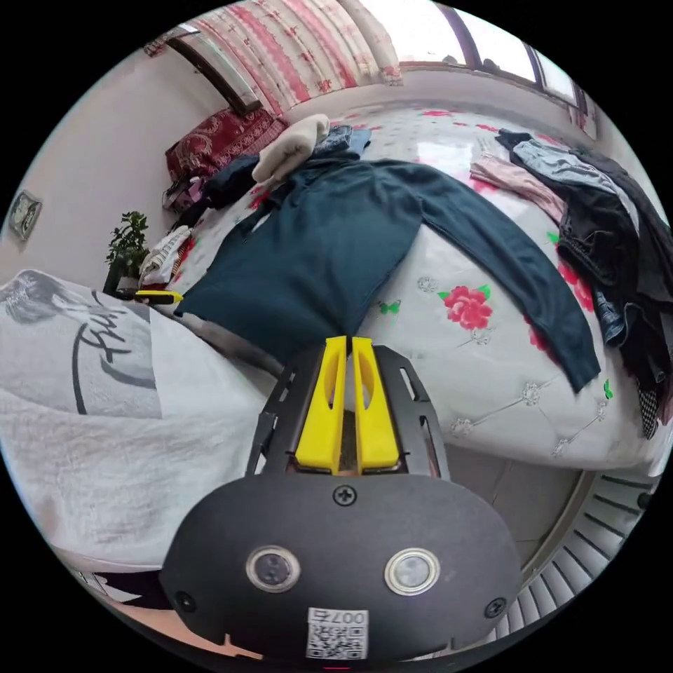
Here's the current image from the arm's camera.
- What depth does the camera see pixel (440, 506) at?
1. 5.2in
2. 1.5in
3. 2.3in
4. 3.4in
- 2. 1.5in
- Does pixel (442, 308) fall at a range of less than 6in from the camera?
1. No
2. Yes
- 1. No
- Give me the depth of pixel (505, 342).
1. 10.4in
2. 5.8in
- 1. 10.4in
- Need the farther of pixel (201, 267) and pixel (480, 401) from the camera.
1. pixel (480, 401)
2. pixel (201, 267)
- 2. pixel (201, 267)
- What is the depth value of pixel (294, 491)?
1. 1.8in
2. 0.8in
- 1. 1.8in
- What's the camera depth reading for pixel (463, 447)?
1. 21.5in
2. 5.1in
3. 10.5in
4. 2.5in
- 3. 10.5in
- How far do you reckon pixel (442, 308) is from pixel (463, 447)?
1. 25.6in
2. 15.8in
3. 41.5in
4. 9.8in
- 4. 9.8in
